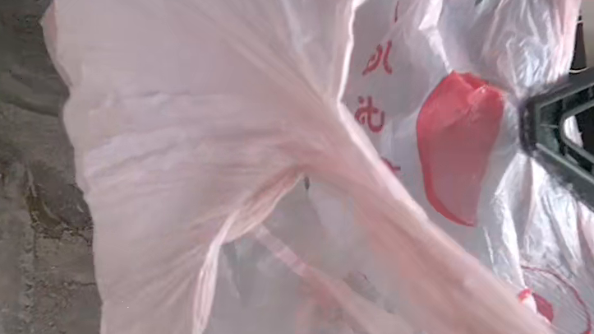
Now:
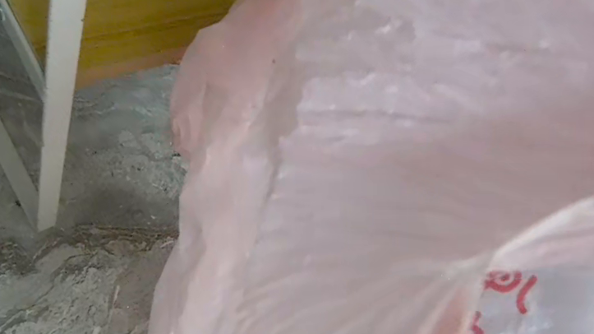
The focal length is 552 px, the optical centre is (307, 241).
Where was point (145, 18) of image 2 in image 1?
out of view
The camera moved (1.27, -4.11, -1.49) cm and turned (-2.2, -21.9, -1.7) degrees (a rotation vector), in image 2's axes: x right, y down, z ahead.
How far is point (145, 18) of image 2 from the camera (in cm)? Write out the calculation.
In image 1: out of view, so can't triangulate
Depth by eye ≈ 23.9 cm
